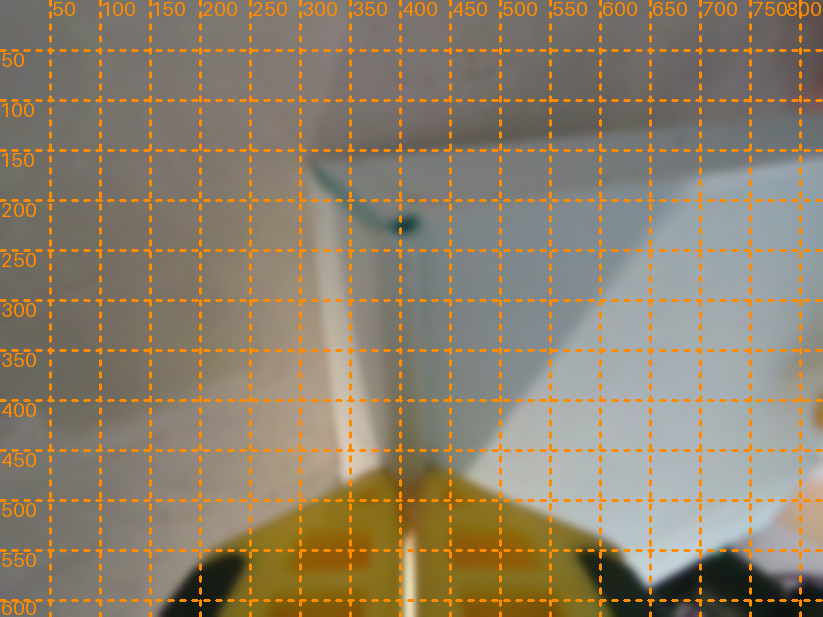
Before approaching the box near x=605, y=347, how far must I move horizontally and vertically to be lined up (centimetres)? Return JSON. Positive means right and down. {"right_cm": 4.3, "down_cm": -1.7}
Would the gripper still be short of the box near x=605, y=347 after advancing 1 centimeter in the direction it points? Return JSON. {"result": true}
